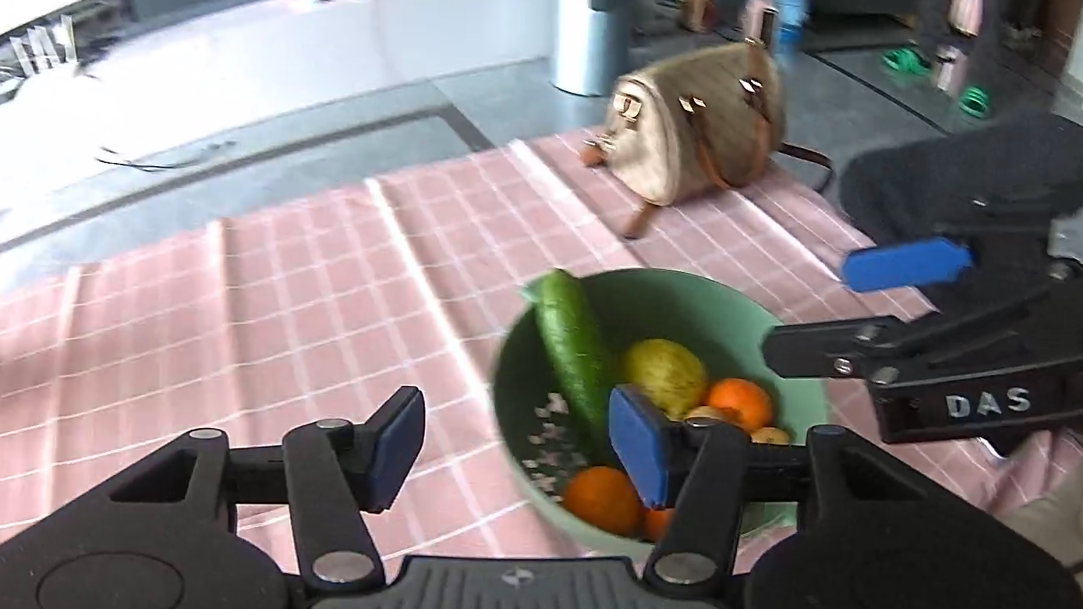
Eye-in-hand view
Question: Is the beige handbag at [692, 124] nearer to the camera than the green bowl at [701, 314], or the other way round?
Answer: The green bowl

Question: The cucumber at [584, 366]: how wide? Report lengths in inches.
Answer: 1.3 in

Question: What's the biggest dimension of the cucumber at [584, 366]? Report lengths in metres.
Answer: 0.097 m

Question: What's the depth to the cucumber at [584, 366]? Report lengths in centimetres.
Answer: 31.8 cm

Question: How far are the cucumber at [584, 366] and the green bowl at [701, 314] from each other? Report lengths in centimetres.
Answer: 10.5 cm

